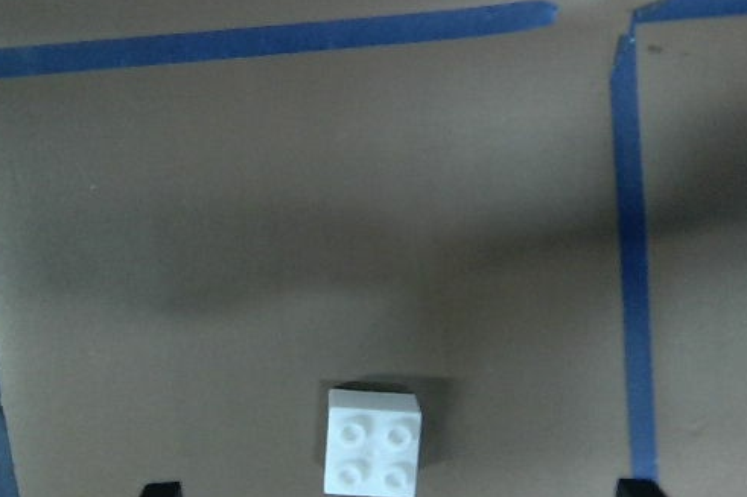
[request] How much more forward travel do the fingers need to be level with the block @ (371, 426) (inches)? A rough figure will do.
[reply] Roughly 3 in ahead of the tips.
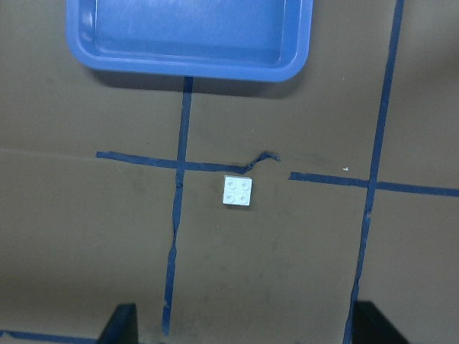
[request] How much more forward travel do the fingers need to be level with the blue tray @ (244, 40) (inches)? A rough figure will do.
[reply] Roughly 11 in ahead of the tips.
